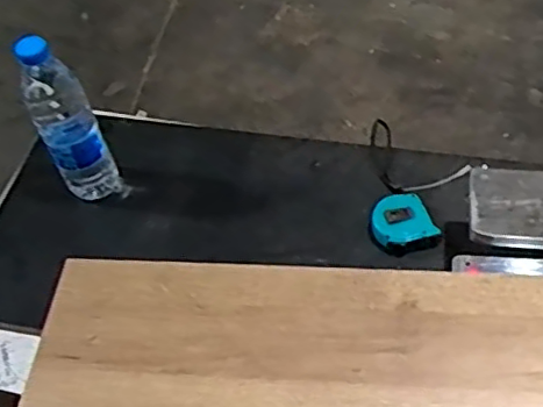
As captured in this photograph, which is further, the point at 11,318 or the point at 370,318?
the point at 11,318

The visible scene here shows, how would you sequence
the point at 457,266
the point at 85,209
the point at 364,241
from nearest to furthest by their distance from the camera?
1. the point at 457,266
2. the point at 364,241
3. the point at 85,209

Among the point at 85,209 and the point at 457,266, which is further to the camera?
the point at 85,209

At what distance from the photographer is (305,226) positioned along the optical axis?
2.758 feet

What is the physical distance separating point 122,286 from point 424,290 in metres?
0.304

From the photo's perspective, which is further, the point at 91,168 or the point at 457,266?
the point at 91,168

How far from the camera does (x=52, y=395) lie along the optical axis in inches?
26.16

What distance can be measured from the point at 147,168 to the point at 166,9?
4.996 ft

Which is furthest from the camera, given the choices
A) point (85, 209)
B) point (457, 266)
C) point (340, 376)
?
point (85, 209)

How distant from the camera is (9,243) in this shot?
2.841 feet

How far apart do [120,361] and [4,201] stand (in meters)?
0.325

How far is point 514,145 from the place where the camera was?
2080 mm

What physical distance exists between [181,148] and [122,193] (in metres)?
0.101

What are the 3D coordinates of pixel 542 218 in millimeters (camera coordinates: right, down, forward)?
(279, 15, 714)

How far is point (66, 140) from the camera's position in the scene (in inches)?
32.57

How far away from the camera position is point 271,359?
0.658 metres

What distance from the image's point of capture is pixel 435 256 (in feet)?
2.735

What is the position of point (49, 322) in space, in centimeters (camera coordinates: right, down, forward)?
(-21.8, 11.7, 70.1)

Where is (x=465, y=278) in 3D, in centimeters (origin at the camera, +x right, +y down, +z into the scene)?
(19.4, 7.5, 69.5)

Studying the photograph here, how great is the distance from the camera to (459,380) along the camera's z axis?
2.055ft

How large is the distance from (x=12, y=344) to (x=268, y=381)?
0.334m

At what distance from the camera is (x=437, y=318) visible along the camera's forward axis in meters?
0.672

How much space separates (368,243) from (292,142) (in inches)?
7.26
